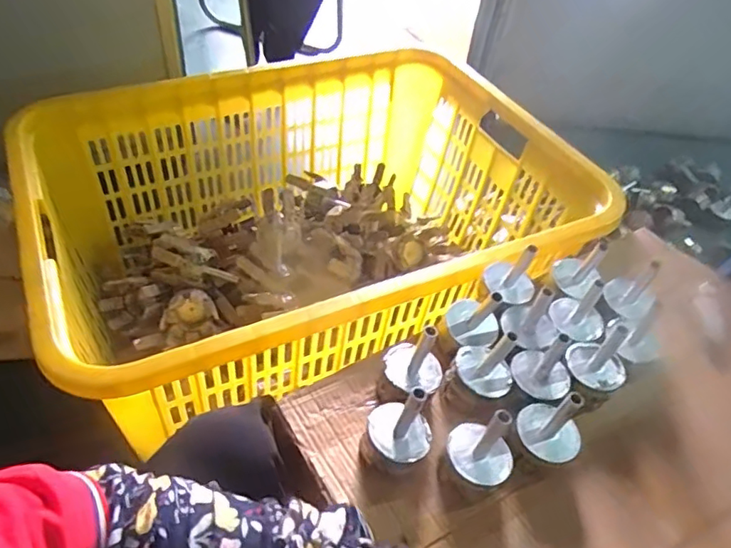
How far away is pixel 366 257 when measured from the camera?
1.036 metres

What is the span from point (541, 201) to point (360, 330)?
0.435 m

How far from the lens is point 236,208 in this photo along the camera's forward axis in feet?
3.291

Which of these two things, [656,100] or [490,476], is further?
[656,100]

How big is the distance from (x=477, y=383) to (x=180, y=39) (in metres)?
1.614

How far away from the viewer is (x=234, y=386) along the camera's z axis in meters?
0.678

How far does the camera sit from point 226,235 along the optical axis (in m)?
1.012

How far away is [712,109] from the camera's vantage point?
171.7 centimetres

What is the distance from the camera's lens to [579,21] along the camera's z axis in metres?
1.551

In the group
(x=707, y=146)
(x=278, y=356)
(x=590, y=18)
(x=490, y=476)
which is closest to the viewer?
(x=490, y=476)

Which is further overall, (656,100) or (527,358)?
(656,100)

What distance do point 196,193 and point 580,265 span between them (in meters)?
0.696

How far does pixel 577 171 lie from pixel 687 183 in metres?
0.755

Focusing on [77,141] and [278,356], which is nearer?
[278,356]

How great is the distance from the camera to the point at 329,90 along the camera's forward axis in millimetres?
1056

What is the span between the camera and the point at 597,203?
0.828 meters

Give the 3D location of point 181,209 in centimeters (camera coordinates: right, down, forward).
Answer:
(-35.8, -12.5, 104.0)

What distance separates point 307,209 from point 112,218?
0.371m

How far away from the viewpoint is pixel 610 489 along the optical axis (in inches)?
22.52

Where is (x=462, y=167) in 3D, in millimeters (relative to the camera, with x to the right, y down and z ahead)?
(192, -214, 1117)

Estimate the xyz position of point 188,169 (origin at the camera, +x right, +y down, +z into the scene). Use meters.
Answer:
(-0.331, -0.196, 0.999)

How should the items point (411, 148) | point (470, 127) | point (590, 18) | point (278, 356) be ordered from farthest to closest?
point (590, 18)
point (411, 148)
point (470, 127)
point (278, 356)

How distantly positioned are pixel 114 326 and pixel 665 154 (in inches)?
66.38
